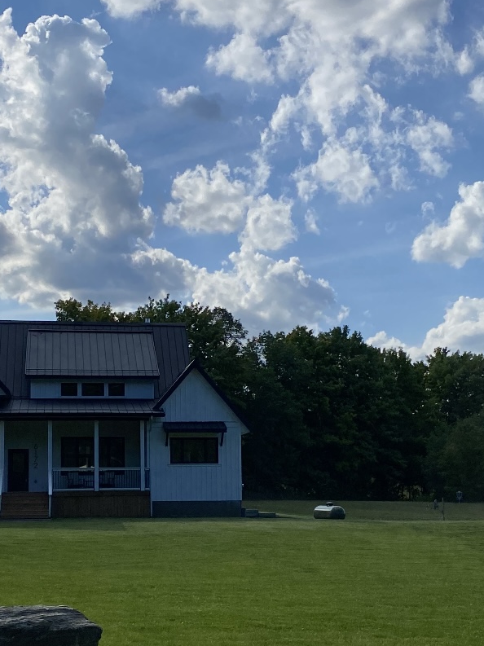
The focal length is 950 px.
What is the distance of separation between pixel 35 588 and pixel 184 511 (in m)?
25.1

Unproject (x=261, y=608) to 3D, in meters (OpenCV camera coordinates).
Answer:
(0.33, 4.93, 15.94)

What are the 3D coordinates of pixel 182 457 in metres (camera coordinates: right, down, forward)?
(-2.74, 6.27, 43.44)

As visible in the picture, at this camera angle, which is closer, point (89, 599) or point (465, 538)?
point (89, 599)

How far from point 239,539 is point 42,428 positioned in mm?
17331

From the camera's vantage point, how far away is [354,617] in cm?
1537

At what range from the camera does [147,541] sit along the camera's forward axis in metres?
28.4

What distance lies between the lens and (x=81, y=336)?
153 feet

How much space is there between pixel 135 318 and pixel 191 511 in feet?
96.7

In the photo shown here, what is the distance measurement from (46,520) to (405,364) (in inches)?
1876

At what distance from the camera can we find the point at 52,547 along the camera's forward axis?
2657cm

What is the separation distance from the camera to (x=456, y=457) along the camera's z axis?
2714 inches

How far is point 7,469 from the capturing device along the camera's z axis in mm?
42991

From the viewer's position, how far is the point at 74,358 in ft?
148

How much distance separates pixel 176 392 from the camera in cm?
4374

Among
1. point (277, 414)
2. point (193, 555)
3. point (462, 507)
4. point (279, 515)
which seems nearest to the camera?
point (193, 555)

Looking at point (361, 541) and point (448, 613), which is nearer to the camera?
point (448, 613)

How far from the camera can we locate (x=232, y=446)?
43.9 metres

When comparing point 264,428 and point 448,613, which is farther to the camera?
point 264,428

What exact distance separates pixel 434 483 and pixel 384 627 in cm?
5870

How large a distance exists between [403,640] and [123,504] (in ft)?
92.9

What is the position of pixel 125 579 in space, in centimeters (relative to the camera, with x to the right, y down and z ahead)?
(-245, 542, 1950)

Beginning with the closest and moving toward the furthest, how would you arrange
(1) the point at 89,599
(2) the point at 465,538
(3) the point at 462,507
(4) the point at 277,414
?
1. (1) the point at 89,599
2. (2) the point at 465,538
3. (3) the point at 462,507
4. (4) the point at 277,414
